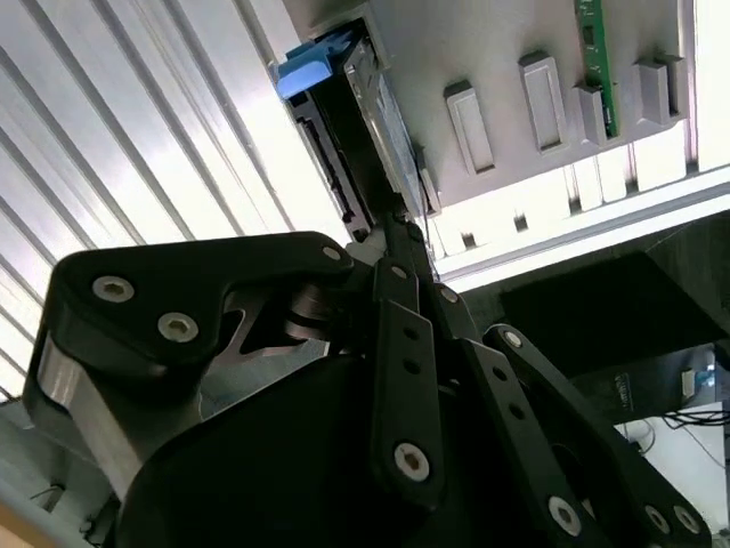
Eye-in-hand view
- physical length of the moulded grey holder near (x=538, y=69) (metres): 0.059
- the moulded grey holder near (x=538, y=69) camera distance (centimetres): 26.3
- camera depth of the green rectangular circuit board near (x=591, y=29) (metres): 0.243
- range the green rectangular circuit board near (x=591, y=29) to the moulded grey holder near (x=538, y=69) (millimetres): 32
